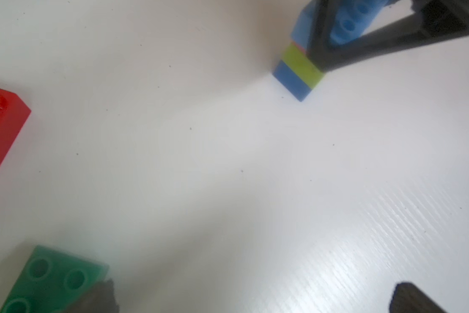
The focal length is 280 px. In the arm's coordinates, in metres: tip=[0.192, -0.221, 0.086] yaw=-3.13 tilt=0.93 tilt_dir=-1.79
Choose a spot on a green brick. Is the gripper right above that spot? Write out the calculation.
Green brick: at (34, 305)
Spot straight below the gripper: (215, 288)
Offset right in the image ≈ -0.081 m
Offset up in the image ≈ -0.004 m
Image right, in the arm's axes = (cos(yaw), sin(yaw)) = (cos(-3.13), sin(-3.13)) = (-1.000, -0.012)
Image up, in the arm's axes = (-sin(yaw), cos(yaw)) = (0.012, -1.000)
Move = offset right * image right + offset up * image up = -0.081 * (-1.000, -0.012) + (-0.004) * (0.012, -1.000) = (0.081, 0.005) m
Goal = tip + move = (0.192, -0.221) + (0.081, 0.005) = (0.273, -0.216) m
Distance to move = sqrt(0.081^2 + 0.005^2) = 0.081 m
Lined up (within 0.02 m)? 0.081 >= 0.02, so no
